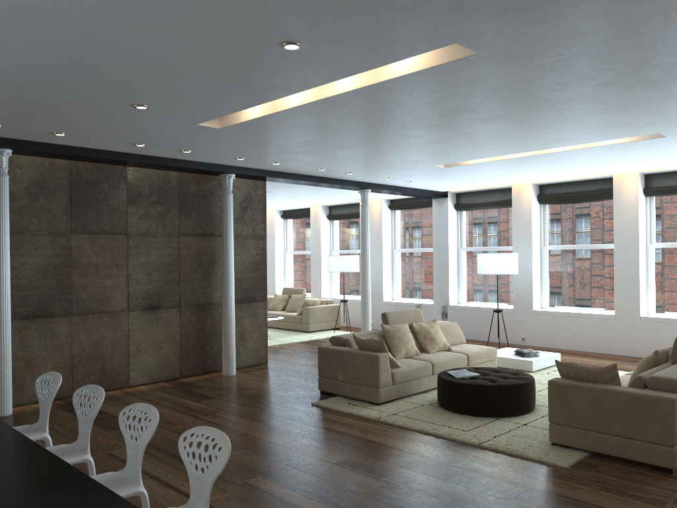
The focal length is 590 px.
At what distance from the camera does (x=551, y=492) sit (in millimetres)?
4143

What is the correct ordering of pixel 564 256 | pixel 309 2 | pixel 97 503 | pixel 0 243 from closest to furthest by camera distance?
pixel 97 503, pixel 309 2, pixel 0 243, pixel 564 256

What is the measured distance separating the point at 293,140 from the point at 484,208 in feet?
20.4

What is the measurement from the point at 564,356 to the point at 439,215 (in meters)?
3.94

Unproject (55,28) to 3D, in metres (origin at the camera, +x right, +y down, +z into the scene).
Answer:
(-1.61, -1.28, 3.34)

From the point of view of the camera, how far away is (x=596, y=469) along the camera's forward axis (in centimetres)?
457

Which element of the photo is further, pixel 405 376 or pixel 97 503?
pixel 405 376

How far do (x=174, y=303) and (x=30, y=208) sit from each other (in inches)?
87.3

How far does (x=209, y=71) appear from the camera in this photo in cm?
413

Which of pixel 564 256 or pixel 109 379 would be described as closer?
pixel 109 379

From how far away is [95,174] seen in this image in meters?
7.38

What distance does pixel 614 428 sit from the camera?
473 centimetres

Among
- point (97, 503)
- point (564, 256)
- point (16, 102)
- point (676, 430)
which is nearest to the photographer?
point (97, 503)

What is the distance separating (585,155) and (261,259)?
4.91 metres

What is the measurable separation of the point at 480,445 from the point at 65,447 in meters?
3.33

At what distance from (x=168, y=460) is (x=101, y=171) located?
409cm

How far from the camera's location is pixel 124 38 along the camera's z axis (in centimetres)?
349

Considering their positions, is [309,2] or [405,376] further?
[405,376]

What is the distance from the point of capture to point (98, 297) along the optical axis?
740 cm

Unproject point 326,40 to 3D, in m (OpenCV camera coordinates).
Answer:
(-0.07, -1.30, 3.57)

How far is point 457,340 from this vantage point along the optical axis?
28.0ft

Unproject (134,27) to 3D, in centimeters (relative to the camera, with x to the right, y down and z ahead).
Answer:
(-116, -129, 334)

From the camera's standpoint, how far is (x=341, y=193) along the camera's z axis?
12069 millimetres
